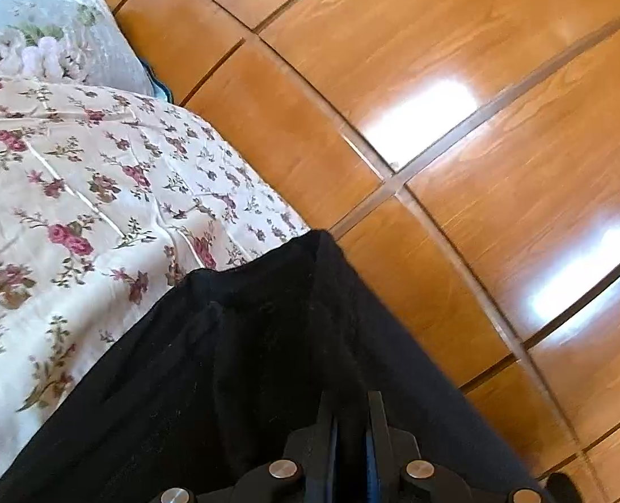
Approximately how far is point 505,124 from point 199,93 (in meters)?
0.53

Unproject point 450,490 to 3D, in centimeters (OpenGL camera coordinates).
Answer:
(2.9, -4.9, -5.6)

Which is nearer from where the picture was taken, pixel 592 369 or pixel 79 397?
pixel 79 397

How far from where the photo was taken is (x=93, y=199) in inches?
7.90

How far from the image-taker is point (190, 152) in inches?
15.02

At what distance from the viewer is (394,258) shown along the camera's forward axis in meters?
0.56

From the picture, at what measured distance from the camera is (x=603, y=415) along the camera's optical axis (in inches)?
20.31

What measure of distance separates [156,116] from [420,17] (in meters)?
0.44

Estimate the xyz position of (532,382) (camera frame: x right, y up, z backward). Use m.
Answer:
(0.432, -0.245, -0.546)

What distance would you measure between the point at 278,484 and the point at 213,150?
1.443 ft

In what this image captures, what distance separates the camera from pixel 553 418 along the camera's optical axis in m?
0.55

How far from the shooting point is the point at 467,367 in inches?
22.39

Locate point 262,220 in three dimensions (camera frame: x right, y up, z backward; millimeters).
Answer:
(-56, 38, -412)

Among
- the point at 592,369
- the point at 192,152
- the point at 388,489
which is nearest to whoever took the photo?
the point at 388,489

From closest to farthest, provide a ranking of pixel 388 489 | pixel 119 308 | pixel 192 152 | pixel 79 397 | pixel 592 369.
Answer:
1. pixel 388 489
2. pixel 79 397
3. pixel 119 308
4. pixel 192 152
5. pixel 592 369

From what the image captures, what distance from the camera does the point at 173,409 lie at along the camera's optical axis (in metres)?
0.13

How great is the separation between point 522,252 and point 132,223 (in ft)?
1.85

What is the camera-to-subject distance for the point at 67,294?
135 mm

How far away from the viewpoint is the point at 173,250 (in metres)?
0.22

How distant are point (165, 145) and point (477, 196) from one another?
457 mm

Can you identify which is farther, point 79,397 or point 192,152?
point 192,152

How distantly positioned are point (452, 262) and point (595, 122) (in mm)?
388

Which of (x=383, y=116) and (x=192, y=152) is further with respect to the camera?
(x=383, y=116)
